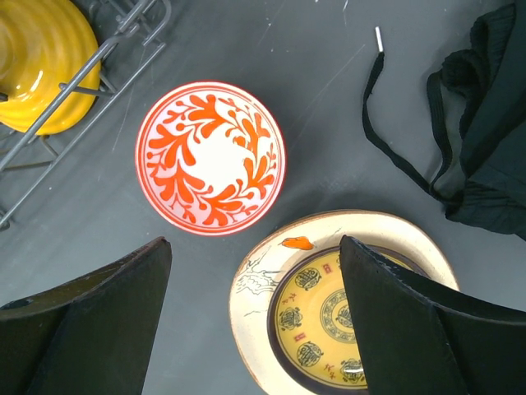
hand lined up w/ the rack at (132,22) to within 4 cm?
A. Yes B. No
B. No
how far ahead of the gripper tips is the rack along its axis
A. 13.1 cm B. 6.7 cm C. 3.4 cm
A. 13.1 cm
